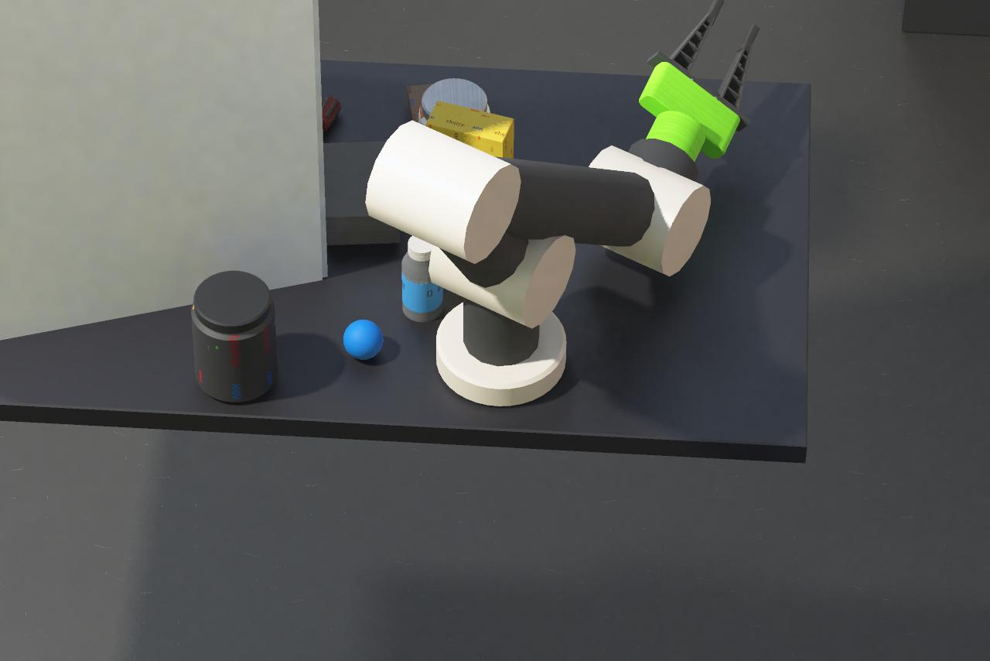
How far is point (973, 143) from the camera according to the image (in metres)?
5.629

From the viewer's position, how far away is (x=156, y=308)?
13.791 ft

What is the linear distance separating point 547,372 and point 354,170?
0.359m

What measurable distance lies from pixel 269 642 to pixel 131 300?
920mm

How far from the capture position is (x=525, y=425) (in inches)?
161.32

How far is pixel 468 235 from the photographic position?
3.785 meters

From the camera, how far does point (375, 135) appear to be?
14.420ft

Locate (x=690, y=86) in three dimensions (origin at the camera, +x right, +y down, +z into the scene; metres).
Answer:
(0.216, -0.270, 4.279)

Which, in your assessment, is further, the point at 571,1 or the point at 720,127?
the point at 571,1

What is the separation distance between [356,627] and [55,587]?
0.399 metres

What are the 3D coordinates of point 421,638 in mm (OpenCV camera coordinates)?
(-94, 398, 4996)

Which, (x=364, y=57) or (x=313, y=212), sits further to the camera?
(x=364, y=57)

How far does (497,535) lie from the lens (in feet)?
16.785

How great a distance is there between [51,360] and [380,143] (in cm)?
45.4

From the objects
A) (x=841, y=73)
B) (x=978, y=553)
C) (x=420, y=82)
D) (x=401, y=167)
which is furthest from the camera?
(x=841, y=73)

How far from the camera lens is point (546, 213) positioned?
3943 mm

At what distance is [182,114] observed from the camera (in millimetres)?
4006
